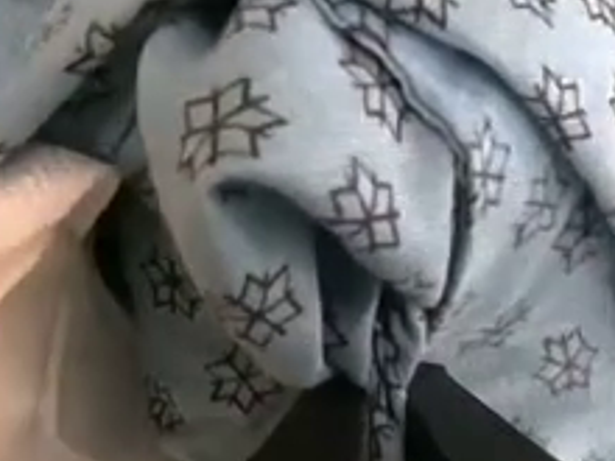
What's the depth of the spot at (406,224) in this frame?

9.0 cm

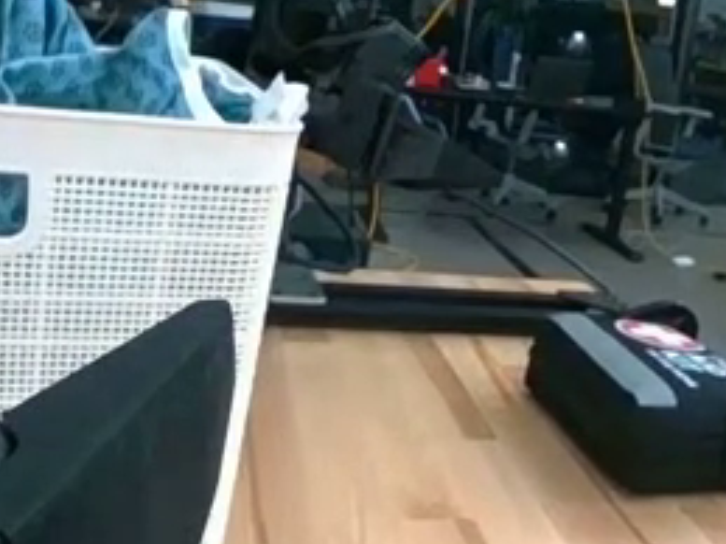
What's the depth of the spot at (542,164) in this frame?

501.0 cm

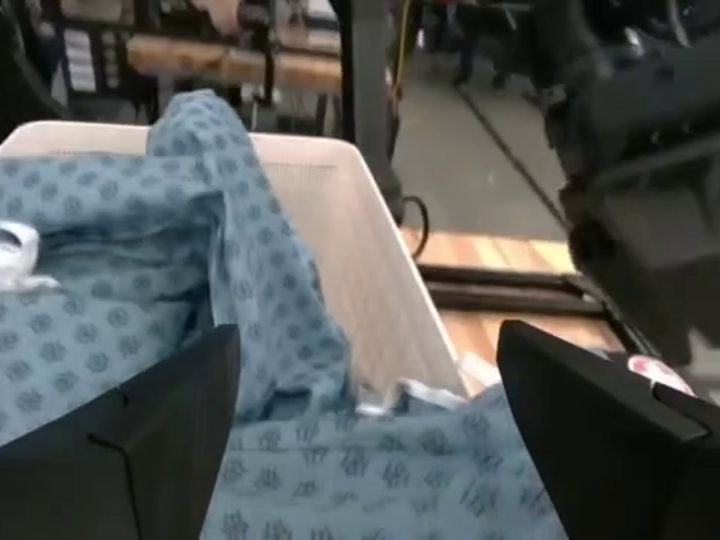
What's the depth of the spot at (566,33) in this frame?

26.7 cm

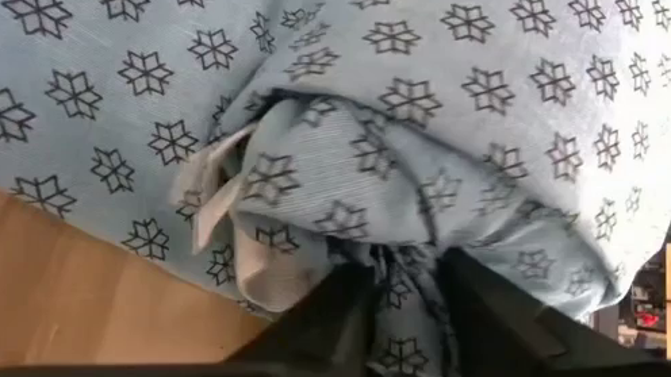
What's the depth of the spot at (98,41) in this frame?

8.8 cm

